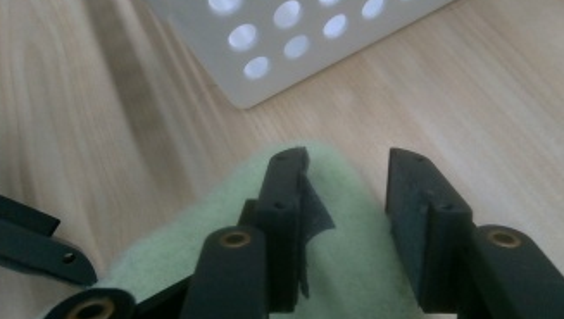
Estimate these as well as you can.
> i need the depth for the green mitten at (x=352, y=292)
Roughly 113 mm.
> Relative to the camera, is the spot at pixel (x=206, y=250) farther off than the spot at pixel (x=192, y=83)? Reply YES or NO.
NO
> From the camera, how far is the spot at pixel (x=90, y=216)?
The depth is 145 mm.
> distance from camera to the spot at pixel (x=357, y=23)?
Roughly 128 mm from the viewpoint.
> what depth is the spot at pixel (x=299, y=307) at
103 mm or so.
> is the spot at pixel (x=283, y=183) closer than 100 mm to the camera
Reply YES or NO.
YES
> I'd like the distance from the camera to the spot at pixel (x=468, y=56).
Maybe 135 mm.
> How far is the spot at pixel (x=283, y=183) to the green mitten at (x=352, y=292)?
Roughly 50 mm.
